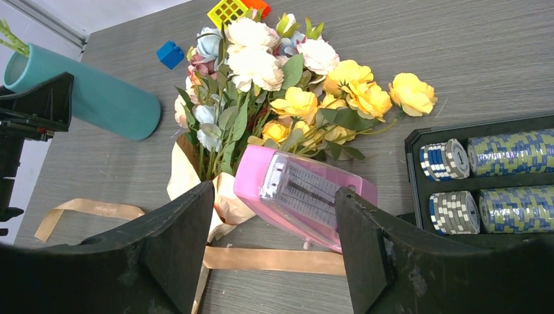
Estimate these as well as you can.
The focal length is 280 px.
viewer distance to point (52,236) (m): 0.591
point (505,144)/point (414,264) farther from lens: point (505,144)
Distance (point (438,228), point (414,264)) (m): 0.232
viewer distance to point (136,127) (m): 0.523
distance from camera to point (438,228) (m): 0.259
deeper of point (439,28) and point (45,192): point (45,192)
distance from point (505,144) to point (52,236) (m): 0.783
